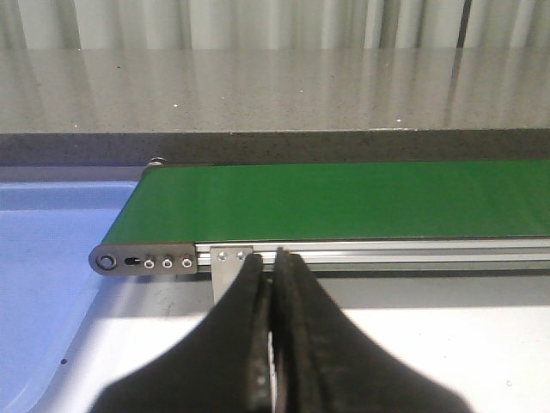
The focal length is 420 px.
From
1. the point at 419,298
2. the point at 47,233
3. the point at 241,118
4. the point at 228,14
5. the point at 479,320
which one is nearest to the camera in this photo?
the point at 479,320

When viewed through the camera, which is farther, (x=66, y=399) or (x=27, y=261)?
(x=27, y=261)

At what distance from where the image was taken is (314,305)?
0.274 ft

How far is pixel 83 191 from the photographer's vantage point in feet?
1.670

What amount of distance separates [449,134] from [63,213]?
0.466 meters

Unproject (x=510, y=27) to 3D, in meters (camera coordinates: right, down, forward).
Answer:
(0.599, -0.408, 1.083)

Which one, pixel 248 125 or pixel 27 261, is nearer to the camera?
pixel 27 261

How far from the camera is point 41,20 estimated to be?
1.035 meters

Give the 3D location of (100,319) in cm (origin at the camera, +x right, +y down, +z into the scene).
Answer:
(-14.5, 10.9, 35.0)

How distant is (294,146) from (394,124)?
0.412ft

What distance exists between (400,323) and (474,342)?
5.6cm

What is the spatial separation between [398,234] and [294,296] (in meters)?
0.266

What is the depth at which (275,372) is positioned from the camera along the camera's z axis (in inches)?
3.87

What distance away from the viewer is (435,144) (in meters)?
0.504

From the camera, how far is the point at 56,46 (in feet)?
3.514

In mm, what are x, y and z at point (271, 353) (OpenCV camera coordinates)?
(-1, 38, 97)

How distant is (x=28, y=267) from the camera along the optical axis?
1.346ft

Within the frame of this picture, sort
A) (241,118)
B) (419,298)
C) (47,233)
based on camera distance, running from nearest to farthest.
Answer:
(419,298), (47,233), (241,118)

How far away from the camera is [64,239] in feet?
1.489

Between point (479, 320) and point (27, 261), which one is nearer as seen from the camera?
point (479, 320)

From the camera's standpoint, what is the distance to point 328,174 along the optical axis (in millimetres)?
438

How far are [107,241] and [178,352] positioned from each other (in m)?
0.290

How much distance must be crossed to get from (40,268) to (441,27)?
1.048m
